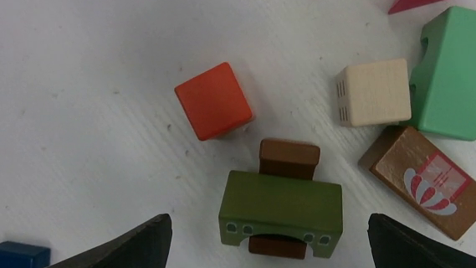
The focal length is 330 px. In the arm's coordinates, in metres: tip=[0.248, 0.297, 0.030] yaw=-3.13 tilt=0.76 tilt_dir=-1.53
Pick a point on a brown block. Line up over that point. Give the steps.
Brown block: at (289, 156)
Where the gripper would land: (271, 209)
Offset right in the picture: about 0.008 m
Offset up in the picture: about 0.025 m
Picture right, in the arm's axes = (cos(yaw), sin(yaw)) = (cos(-3.13), sin(-3.13)) = (-1.000, -0.012)
Picture up, in the arm's axes = (-sin(yaw), cos(yaw)) = (0.012, -1.000)
Move = offset right * picture right + offset up * picture up = 0.008 * (-1.000, -0.012) + 0.025 * (0.012, -1.000) = (-0.008, -0.025) m
Target = tip + move = (0.248, 0.297) + (-0.008, -0.025) = (0.240, 0.272) m
Distance to move = sqrt((-0.008)^2 + (-0.025)^2) = 0.026 m
Already lined up (within 0.02 m)? 0.026 >= 0.02, so no
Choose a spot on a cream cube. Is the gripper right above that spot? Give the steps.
Cream cube: at (374, 92)
Where the gripper would land: (271, 209)
Offset right in the picture: about 0.048 m
Offset up in the picture: about 0.054 m
Picture right, in the arm's axes = (cos(yaw), sin(yaw)) = (cos(-3.13), sin(-3.13)) = (-1.000, -0.012)
Picture up, in the arm's axes = (-sin(yaw), cos(yaw)) = (0.012, -1.000)
Move = offset right * picture right + offset up * picture up = 0.048 * (-1.000, -0.012) + 0.054 * (0.012, -1.000) = (-0.047, -0.055) m
Target = tip + move = (0.248, 0.297) + (-0.047, -0.055) = (0.201, 0.242) m
Distance to move = sqrt((-0.047)^2 + (-0.055)^2) = 0.072 m
Lined up (within 0.02 m)? 0.072 >= 0.02, so no
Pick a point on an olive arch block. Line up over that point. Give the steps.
Olive arch block: at (281, 208)
Where the gripper would land: (271, 209)
Offset right in the picture: about 0.004 m
Offset up in the picture: about -0.001 m
Picture right, in the arm's axes = (cos(yaw), sin(yaw)) = (cos(-3.13), sin(-3.13)) = (-1.000, -0.012)
Picture up, in the arm's axes = (-sin(yaw), cos(yaw)) = (0.012, -1.000)
Move = offset right * picture right + offset up * picture up = 0.004 * (-1.000, -0.012) + (-0.001) * (0.012, -1.000) = (-0.004, 0.001) m
Target = tip + move = (0.248, 0.297) + (-0.004, 0.001) = (0.244, 0.298) m
Distance to move = sqrt((-0.004)^2 + 0.001^2) = 0.004 m
Already lined up (within 0.02 m)? 0.004 < 0.02, so yes
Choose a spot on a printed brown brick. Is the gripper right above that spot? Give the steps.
Printed brown brick: at (427, 182)
Where the gripper would land: (271, 209)
Offset right in the picture: about 0.075 m
Offset up in the picture: about 0.012 m
Picture right, in the arm's axes = (cos(yaw), sin(yaw)) = (cos(-3.13), sin(-3.13)) = (-1.000, -0.012)
Picture up, in the arm's axes = (-sin(yaw), cos(yaw)) = (0.012, -1.000)
Move = offset right * picture right + offset up * picture up = 0.075 * (-1.000, -0.012) + 0.012 * (0.012, -1.000) = (-0.075, -0.013) m
Target = tip + move = (0.248, 0.297) + (-0.075, -0.013) = (0.173, 0.284) m
Distance to move = sqrt((-0.075)^2 + (-0.013)^2) = 0.076 m
Lined up (within 0.02 m)? 0.076 >= 0.02, so no
